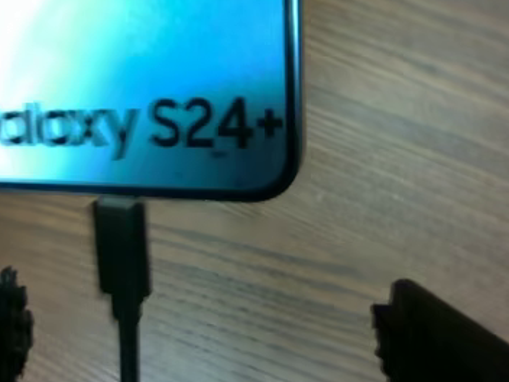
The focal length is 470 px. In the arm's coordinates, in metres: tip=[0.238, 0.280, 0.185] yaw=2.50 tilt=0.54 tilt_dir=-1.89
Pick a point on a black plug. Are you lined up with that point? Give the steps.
Black plug: at (120, 220)
Going straight down, the gripper lands at: (276, 215)
Gap right in the picture: about -0.020 m
Gap up in the picture: about 0.016 m
Picture right, in the arm's axes = (cos(yaw), sin(yaw)) = (cos(2.50), sin(2.50)) = (-0.801, 0.598)
Picture up, in the arm's axes = (-sin(yaw), cos(yaw)) = (-0.598, -0.801)
Move = gap right * picture right + gap up * picture up = -0.020 * (-0.801, 0.598) + 0.016 * (-0.598, -0.801) = (0.006, -0.025) m
New position = tip + move = (0.238, 0.280) + (0.006, -0.025) = (0.244, 0.255) m
Distance to move = sqrt(0.006^2 + (-0.025)^2) = 0.026 m
Lined up (within 0.02 m)? 0.026 >= 0.02, so no
